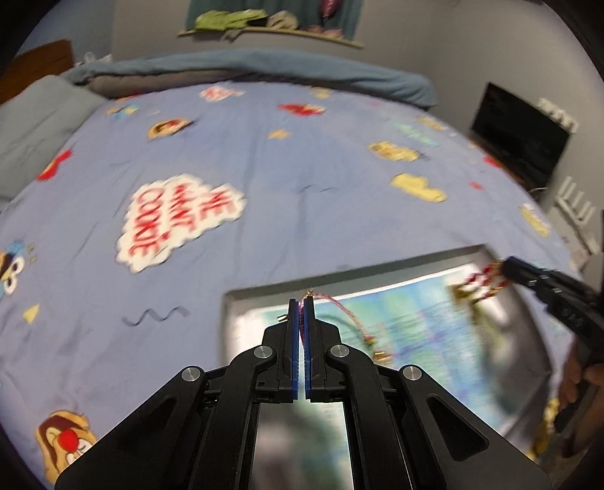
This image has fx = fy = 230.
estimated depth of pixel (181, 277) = 19.0 centimetres
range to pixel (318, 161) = 35.7 centimetres
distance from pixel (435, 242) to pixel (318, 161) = 21.7 centimetres
